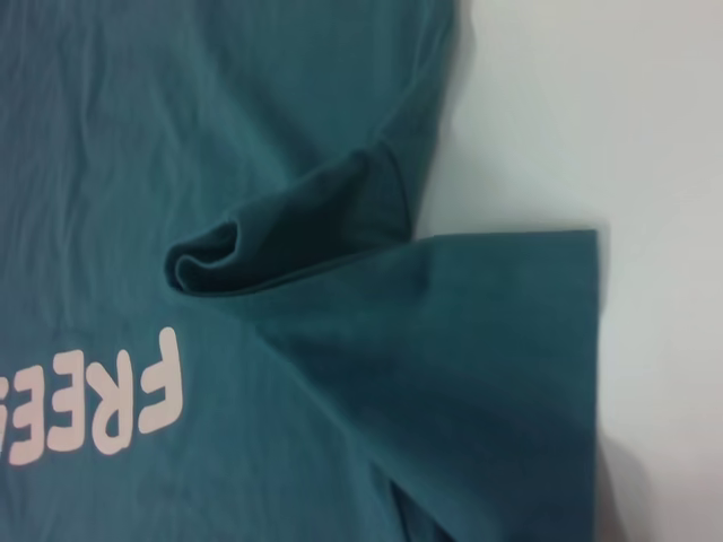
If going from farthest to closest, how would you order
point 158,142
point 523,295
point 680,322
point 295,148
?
point 158,142
point 295,148
point 523,295
point 680,322

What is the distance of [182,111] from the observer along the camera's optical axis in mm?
371

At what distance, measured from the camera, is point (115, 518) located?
33.2 cm

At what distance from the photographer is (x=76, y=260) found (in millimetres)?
400

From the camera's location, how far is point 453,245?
0.824 ft

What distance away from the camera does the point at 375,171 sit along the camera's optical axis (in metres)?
0.258

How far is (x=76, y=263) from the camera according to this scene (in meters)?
0.399

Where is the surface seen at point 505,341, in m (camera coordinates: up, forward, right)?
(-0.023, 0.233, 0.047)

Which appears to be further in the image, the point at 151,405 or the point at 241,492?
the point at 151,405

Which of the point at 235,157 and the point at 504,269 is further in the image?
the point at 235,157

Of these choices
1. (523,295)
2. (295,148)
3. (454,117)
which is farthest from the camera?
(295,148)

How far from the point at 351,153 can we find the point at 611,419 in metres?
0.130

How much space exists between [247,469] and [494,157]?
0.162 m

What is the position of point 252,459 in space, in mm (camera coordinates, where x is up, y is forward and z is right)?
(-78, 289, -49)

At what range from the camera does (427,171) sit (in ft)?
0.882

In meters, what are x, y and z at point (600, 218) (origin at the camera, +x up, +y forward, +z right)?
(0.018, 0.225, 0.076)

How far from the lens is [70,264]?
15.87 inches

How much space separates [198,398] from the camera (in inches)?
12.45

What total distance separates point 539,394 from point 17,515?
0.310 m

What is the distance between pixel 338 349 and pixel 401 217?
0.187 feet

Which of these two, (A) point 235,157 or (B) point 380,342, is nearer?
(B) point 380,342

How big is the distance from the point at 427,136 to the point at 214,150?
0.128m

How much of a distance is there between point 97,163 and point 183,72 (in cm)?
8.1
